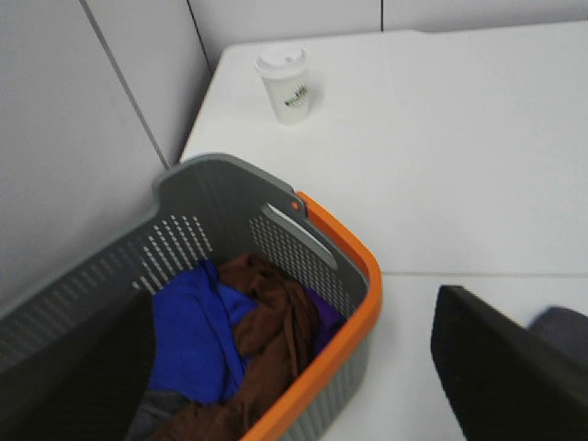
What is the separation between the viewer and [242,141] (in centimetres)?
80.0

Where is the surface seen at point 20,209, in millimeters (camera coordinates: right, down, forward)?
(-277, 10, 467)

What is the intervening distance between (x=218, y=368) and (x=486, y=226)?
15.10 inches

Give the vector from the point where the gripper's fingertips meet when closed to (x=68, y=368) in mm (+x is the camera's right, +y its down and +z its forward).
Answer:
(-39, -3, -41)

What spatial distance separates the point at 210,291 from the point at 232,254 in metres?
0.079

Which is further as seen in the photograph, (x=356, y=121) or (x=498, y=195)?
(x=356, y=121)

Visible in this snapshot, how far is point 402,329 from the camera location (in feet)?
1.719

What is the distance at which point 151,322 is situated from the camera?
0.389 feet

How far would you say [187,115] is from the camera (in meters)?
0.916

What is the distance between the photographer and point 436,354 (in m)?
0.119

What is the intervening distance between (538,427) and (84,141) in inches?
23.14

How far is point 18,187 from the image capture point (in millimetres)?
463

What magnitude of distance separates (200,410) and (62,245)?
0.248 m

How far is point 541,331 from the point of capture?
0.493 metres

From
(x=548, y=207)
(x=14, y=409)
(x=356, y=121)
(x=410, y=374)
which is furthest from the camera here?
(x=356, y=121)

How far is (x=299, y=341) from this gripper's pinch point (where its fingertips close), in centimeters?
35.7

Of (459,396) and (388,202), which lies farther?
(388,202)

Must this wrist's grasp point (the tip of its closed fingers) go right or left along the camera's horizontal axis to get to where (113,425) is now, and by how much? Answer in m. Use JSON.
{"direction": "left", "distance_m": 0.038}

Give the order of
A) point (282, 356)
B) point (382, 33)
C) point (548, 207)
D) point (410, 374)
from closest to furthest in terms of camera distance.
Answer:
point (282, 356) < point (410, 374) < point (548, 207) < point (382, 33)

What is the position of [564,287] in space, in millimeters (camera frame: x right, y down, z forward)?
(314, 100, 528)

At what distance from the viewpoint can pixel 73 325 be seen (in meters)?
0.488

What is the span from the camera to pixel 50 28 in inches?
20.41

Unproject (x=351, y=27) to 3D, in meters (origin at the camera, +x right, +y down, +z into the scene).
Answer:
(0.129, -0.377, 0.991)

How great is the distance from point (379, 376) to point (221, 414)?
17.8cm

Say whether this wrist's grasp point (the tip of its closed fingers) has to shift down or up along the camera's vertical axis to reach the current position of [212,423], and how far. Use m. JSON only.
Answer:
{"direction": "down", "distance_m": 0.169}

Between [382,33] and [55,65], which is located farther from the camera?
[382,33]

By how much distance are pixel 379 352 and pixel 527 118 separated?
0.460 metres
